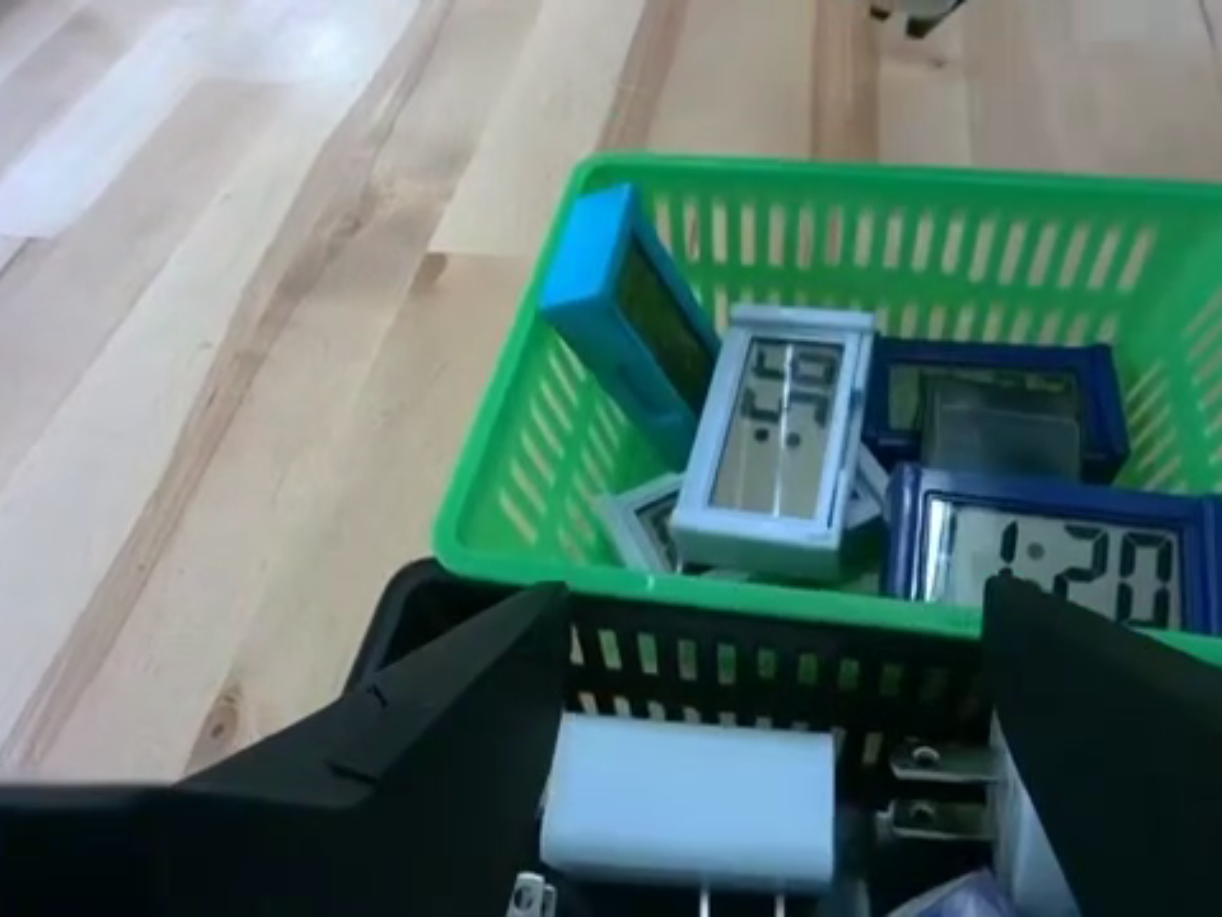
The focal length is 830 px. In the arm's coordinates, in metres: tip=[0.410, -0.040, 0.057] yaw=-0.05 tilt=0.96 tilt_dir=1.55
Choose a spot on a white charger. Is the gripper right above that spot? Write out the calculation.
White charger: pixel (686, 796)
Spot straight below the gripper: (773, 725)
Offset right in the picture ≈ -0.015 m
Offset up in the picture ≈ -0.016 m
Picture right, in the arm's axes = (cos(yaw), sin(yaw)) = (cos(-0.05), sin(-0.05)) = (0.999, -0.050)
Picture up, in the arm's axes = (-sin(yaw), cos(yaw)) = (0.050, 0.999)
Move = offset right * picture right + offset up * picture up = -0.015 * (0.999, -0.050) + (-0.016) * (0.050, 0.999) = (-0.016, -0.015) m
Goal = tip + move = (0.410, -0.040) + (-0.016, -0.015) = (0.394, -0.055) m
Distance to move = sqrt((-0.016)^2 + (-0.015)^2) = 0.022 m
Lined up (within 0.02 m)? 0.022 >= 0.02, so no
